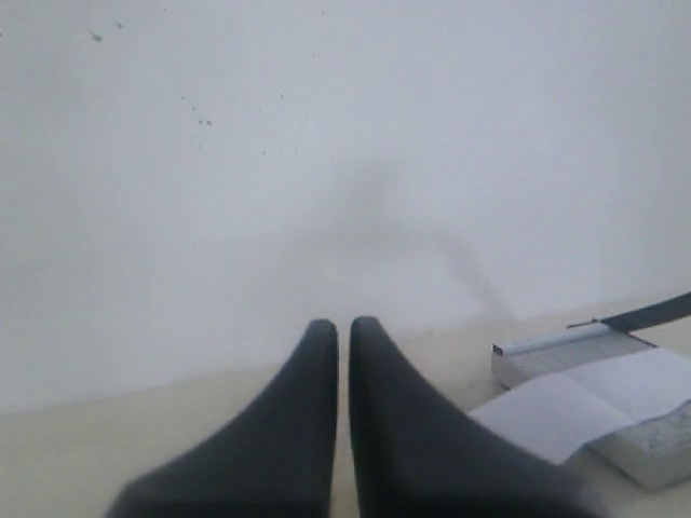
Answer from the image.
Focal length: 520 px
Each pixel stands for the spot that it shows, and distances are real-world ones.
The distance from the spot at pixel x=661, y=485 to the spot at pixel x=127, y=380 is 0.576 metres.
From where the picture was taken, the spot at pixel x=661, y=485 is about 0.443 metres away.
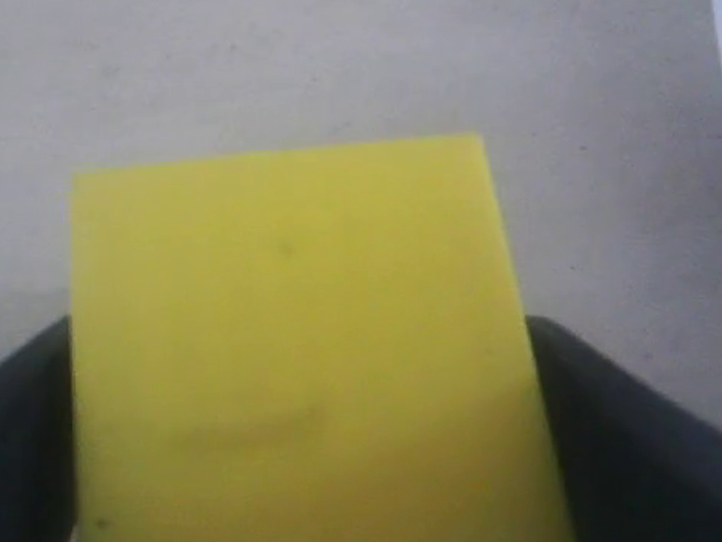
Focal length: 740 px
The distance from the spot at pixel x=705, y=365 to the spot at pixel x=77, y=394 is 0.137 metres.
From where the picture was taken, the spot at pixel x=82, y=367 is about 0.095 metres away.
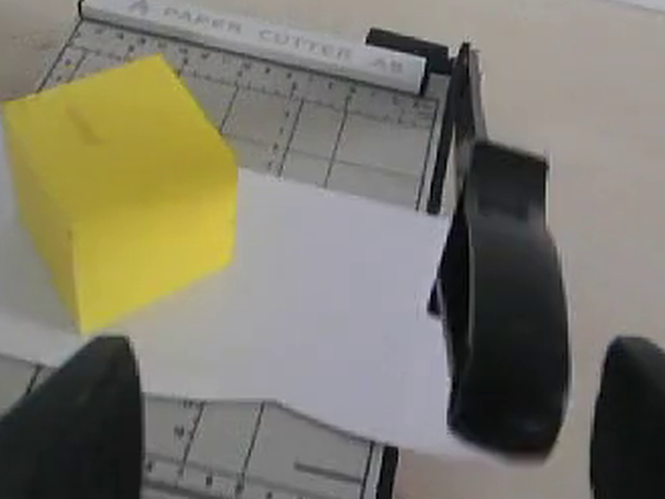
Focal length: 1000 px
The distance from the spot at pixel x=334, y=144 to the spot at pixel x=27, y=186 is 0.135 metres.
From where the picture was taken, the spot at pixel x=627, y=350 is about 0.114 metres away.
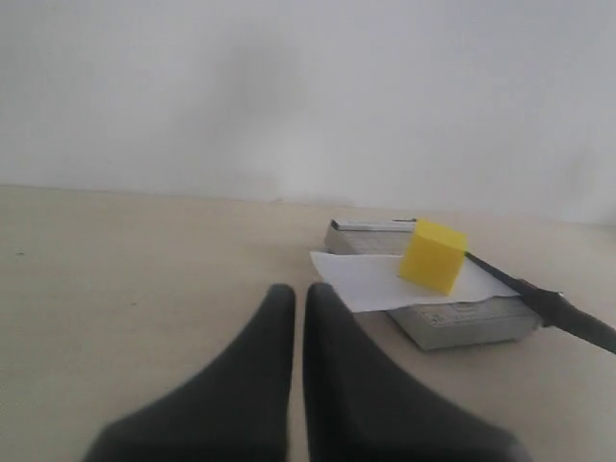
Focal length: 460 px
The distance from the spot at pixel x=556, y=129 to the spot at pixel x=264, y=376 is 1.058 metres.
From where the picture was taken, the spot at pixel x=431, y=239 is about 0.539 metres away.
